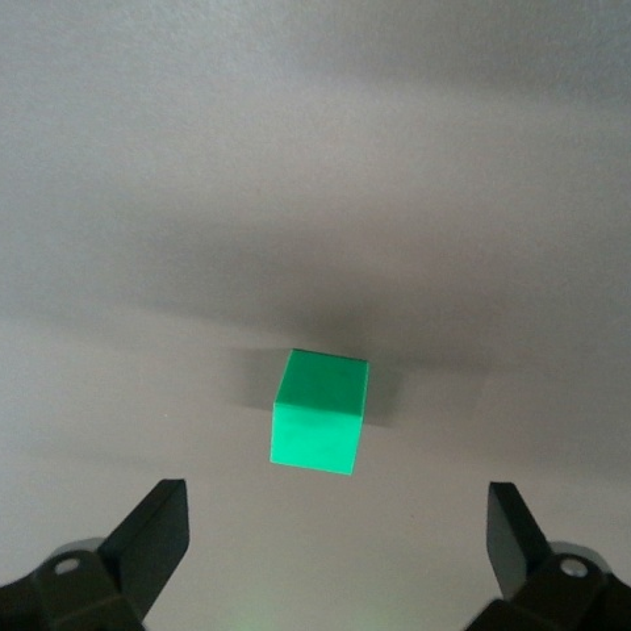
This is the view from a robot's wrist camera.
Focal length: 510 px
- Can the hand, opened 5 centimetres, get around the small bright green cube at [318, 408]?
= yes
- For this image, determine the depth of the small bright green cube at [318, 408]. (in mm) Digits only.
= 198
